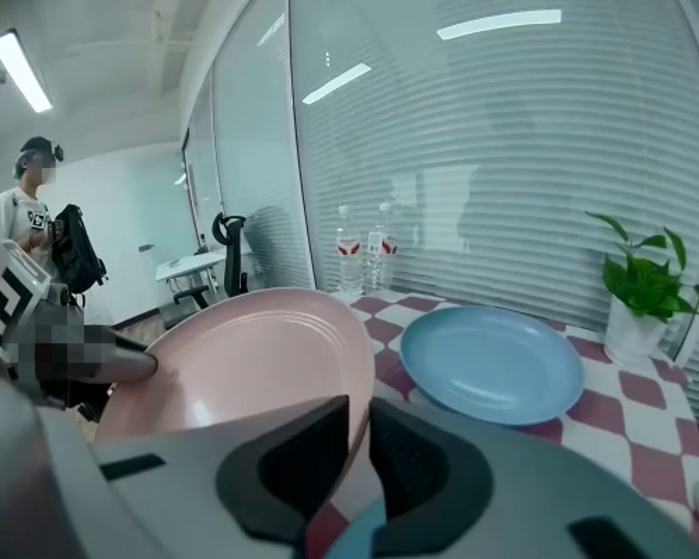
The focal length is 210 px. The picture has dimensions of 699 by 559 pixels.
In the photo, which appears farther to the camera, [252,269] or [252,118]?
[252,269]

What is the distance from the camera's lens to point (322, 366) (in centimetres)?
15.4

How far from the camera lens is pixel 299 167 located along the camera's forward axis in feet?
2.410

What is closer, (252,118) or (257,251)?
(252,118)

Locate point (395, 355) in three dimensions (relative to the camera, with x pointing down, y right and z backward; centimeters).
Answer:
(11.6, 7.0, -30.5)

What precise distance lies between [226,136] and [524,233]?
64.72 inches

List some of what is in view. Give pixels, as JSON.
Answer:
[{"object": "person", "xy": [31, 219]}]

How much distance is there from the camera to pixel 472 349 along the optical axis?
28.0cm

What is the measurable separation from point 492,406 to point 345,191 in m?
0.642

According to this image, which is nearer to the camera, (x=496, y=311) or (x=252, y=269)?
(x=496, y=311)

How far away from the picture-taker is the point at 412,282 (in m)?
0.565

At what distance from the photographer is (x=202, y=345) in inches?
7.55

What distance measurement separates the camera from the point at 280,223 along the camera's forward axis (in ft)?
3.120

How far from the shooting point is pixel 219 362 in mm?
172

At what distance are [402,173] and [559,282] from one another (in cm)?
43.2

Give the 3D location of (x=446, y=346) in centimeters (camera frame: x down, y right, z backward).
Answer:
(10.4, 15.0, -29.8)

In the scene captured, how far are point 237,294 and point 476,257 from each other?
1.174 m

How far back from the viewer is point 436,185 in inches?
17.50
